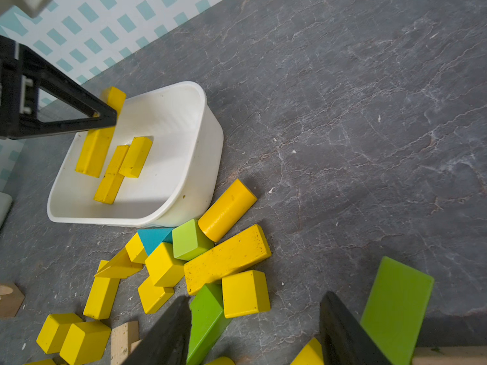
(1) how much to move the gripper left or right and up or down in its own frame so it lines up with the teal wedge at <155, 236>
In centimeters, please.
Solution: Move 11.0 cm left and 6.5 cm down.
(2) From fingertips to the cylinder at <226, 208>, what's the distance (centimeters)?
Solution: I estimate 13.1 cm.
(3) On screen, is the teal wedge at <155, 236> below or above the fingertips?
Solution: The teal wedge at <155, 236> appears above the fingertips in the picture.
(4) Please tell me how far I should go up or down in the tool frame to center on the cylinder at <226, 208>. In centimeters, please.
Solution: It's 2.7 cm down in the gripper's frame.
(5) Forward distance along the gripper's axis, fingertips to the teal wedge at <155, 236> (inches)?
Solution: About 5.2 in, forward only.
